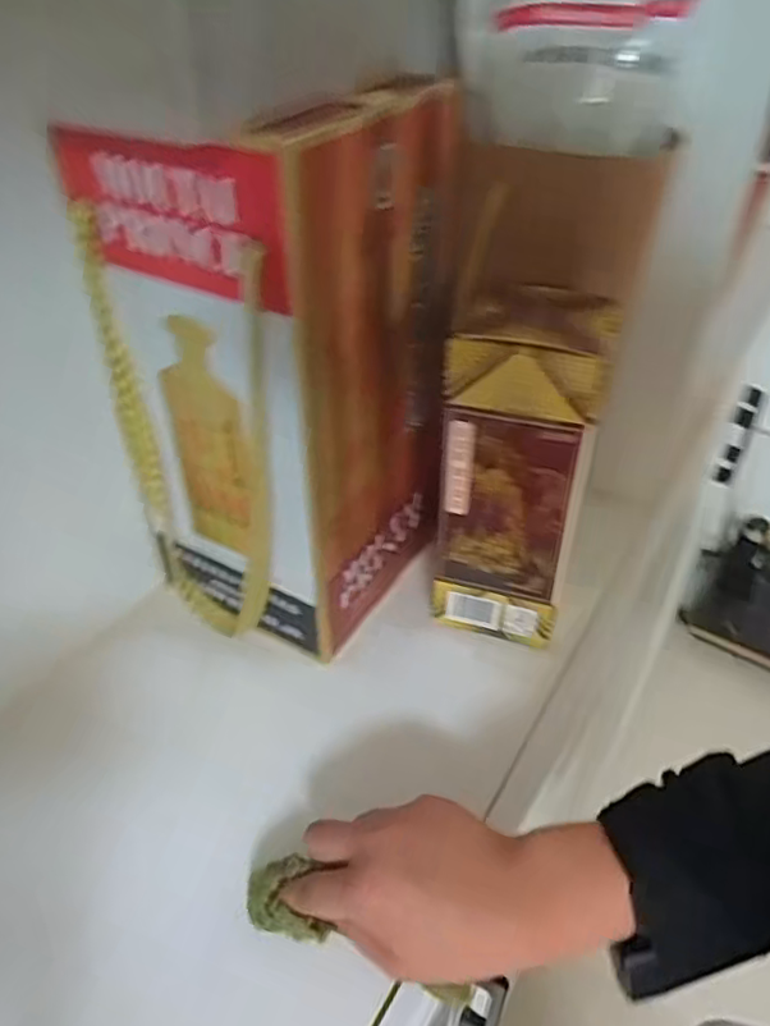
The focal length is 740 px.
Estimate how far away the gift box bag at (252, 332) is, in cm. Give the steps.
Opposite edges: (322, 104), (325, 661)
Actual size ≈ 34.7 cm
Size in the image = √((325 - 322)² + (661 - 104)²) = 557 px
Depth = focal length · actual size / size in the image = 740 · 34.7 / 557 = 46.1 cm
